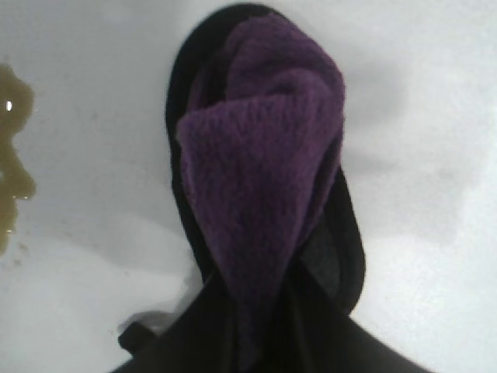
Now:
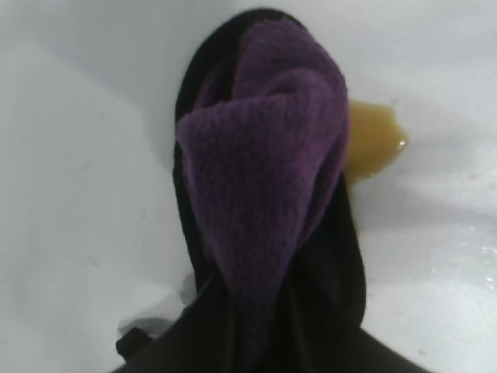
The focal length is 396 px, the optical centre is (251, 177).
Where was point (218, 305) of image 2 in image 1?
on the gripper
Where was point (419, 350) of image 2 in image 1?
[122, 275]
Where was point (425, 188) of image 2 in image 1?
[68, 134]
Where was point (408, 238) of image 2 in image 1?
[73, 180]
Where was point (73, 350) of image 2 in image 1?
out of view
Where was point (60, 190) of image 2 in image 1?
out of view
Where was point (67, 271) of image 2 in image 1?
out of view
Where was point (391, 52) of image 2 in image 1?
out of view
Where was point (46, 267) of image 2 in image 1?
out of view
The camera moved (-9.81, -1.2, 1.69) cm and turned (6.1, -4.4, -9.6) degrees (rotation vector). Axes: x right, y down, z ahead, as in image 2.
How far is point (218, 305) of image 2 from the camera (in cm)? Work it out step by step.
Match in image 1: it moves with the camera, so can't triangulate
Estimated depth ≈ 8.6 cm
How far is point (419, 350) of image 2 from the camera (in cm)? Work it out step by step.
Match in image 1: (122, 275)
Lens distortion: small
Without the rotation = (122, 275) rotated by (-6.1, 4.4, 9.6) degrees = (134, 297)
Disparity in x = 134 - 419 = -285 px
Pixels from centre = 134 - 251 = -117 px
Depth = (focal length × move right - pixels from centre × move ahead) / disparity = (396 × (-9.81) - (-117) × 1.69) / (-285) = (-3884.76 - (-197.73)) / (-285) = -3687.03 / (-285) = 12.9 cm
